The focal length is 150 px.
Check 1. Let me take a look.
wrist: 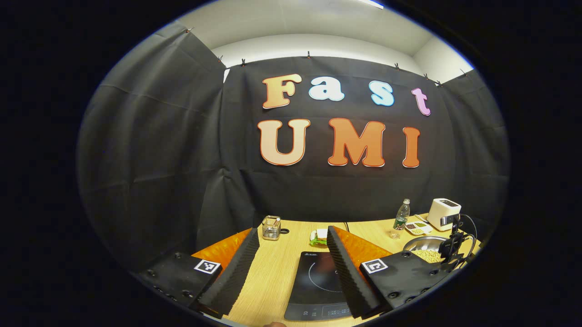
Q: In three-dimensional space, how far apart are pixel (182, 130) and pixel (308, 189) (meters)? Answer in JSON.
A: {"value_m": 0.815}
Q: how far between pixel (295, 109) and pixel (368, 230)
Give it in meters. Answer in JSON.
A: {"value_m": 0.928}
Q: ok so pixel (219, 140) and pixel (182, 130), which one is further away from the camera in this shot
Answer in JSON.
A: {"value": "pixel (219, 140)"}
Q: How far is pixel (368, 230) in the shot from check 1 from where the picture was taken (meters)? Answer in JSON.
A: {"value_m": 0.631}
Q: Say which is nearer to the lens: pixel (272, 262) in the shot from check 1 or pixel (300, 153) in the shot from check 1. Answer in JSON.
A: {"value": "pixel (272, 262) in the shot from check 1"}
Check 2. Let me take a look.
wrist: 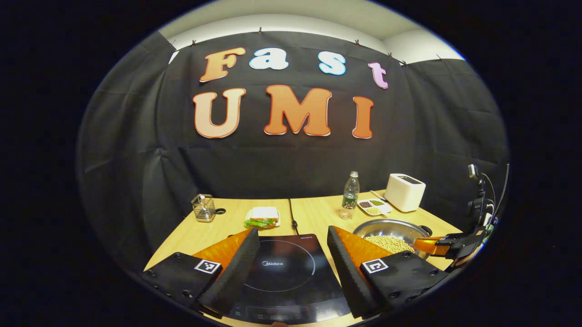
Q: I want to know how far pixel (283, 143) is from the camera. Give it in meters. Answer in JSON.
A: {"value_m": 0.786}
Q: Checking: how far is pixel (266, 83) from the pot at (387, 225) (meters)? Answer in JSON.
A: {"value_m": 0.953}
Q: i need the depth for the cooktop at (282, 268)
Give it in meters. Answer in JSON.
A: {"value_m": 0.259}
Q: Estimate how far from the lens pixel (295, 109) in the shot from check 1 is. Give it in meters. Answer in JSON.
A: {"value_m": 0.876}
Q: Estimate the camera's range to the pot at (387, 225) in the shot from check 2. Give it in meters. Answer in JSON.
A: {"value_m": 0.392}
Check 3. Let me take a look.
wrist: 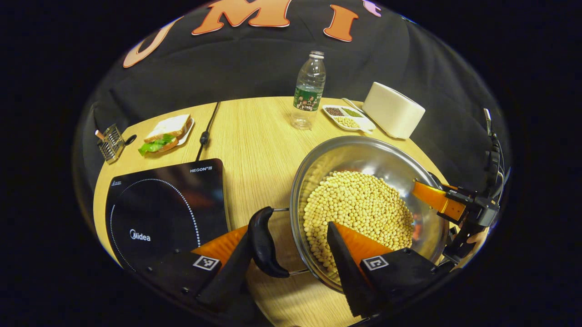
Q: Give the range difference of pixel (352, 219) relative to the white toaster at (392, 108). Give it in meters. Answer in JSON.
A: {"value_m": -0.170}
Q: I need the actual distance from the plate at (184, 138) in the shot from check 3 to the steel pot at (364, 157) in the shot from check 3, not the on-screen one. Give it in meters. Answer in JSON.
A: {"value_m": 0.390}
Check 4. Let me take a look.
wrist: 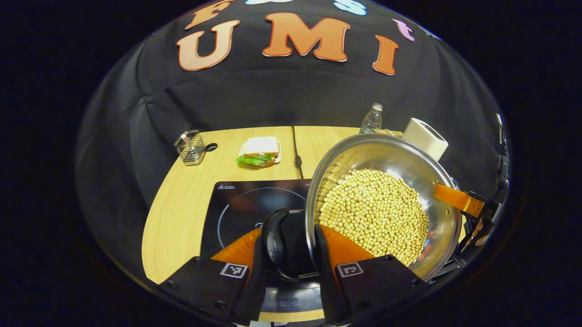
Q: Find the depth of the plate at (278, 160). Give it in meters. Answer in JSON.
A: {"value_m": 0.447}
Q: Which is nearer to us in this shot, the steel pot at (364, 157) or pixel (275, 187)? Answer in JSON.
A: {"value": "steel pot at (364, 157)"}
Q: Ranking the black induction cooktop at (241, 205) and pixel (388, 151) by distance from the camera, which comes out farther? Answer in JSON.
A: {"value": "black induction cooktop at (241, 205)"}
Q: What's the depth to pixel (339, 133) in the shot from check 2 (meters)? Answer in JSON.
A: {"value_m": 0.819}
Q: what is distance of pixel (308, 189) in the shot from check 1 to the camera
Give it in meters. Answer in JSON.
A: {"value_m": 0.870}
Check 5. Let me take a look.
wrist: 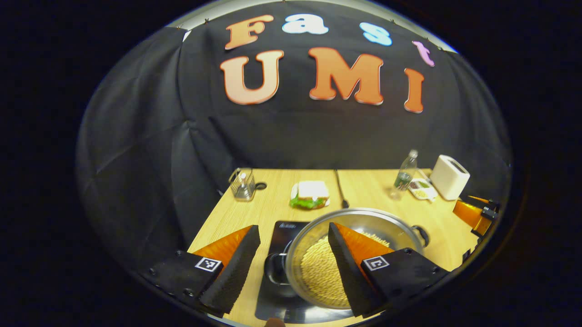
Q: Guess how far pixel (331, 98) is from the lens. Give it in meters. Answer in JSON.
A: {"value_m": 0.576}
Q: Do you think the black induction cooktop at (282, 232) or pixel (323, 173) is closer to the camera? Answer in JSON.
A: {"value": "black induction cooktop at (282, 232)"}
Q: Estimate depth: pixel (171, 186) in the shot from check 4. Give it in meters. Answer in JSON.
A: {"value_m": 0.345}
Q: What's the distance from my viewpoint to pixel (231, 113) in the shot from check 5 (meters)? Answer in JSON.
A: {"value_m": 0.669}
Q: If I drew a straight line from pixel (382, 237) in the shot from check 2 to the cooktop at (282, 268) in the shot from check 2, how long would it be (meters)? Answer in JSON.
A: {"value_m": 0.369}
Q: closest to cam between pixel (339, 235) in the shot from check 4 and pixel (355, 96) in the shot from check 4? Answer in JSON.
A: {"value": "pixel (339, 235) in the shot from check 4"}
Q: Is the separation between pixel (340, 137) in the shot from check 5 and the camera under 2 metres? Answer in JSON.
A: {"value": true}
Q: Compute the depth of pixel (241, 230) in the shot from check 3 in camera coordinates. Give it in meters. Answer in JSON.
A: {"value_m": 0.123}
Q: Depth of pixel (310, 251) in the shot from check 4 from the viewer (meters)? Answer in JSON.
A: {"value_m": 0.093}
